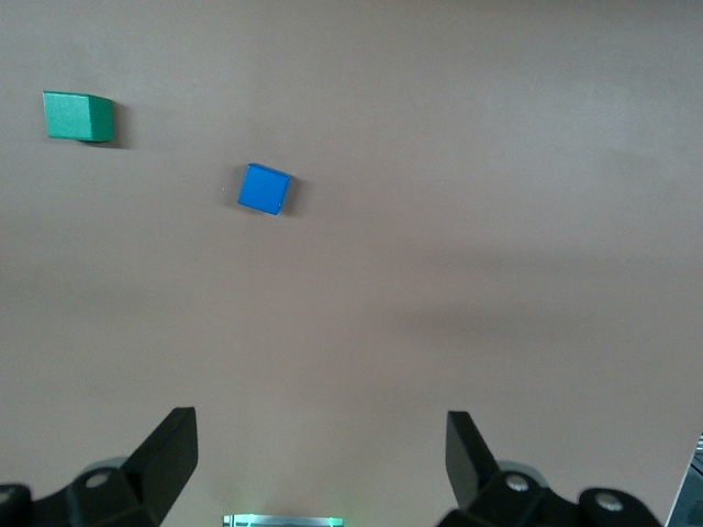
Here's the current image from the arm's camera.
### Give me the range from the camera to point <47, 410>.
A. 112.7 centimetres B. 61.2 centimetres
B. 61.2 centimetres

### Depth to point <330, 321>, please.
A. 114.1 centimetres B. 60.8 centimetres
B. 60.8 centimetres

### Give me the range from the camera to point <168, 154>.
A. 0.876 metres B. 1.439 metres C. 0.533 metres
C. 0.533 metres

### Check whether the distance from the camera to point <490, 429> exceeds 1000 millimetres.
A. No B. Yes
A. No

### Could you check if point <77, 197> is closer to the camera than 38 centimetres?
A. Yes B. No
B. No

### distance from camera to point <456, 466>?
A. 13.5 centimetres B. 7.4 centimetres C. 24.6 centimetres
A. 13.5 centimetres

